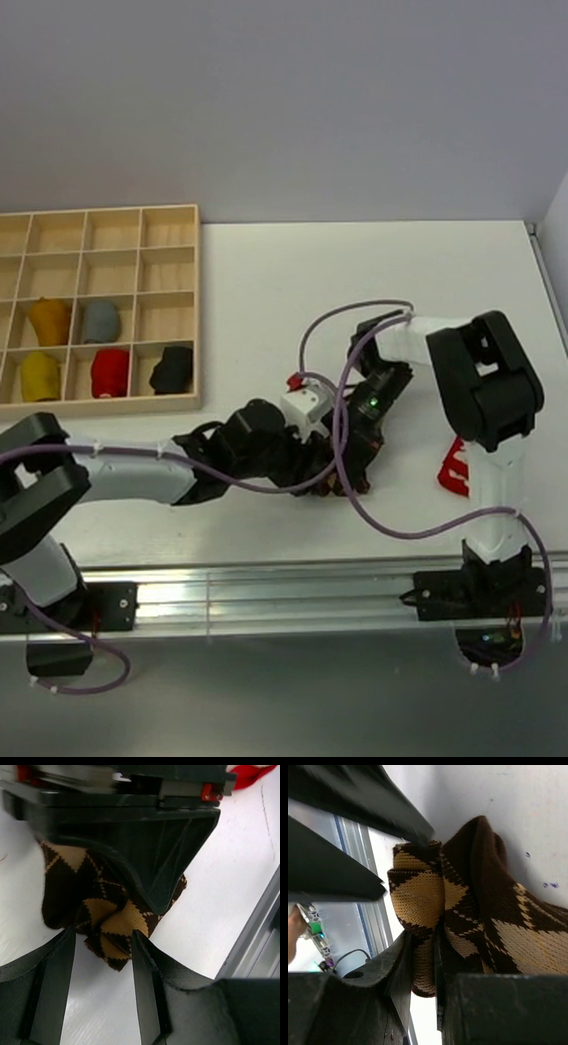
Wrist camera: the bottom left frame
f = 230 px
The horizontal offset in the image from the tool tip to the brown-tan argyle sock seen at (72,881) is 2.4 centimetres to the left.
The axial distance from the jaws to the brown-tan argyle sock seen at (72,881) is 4.2 centimetres.
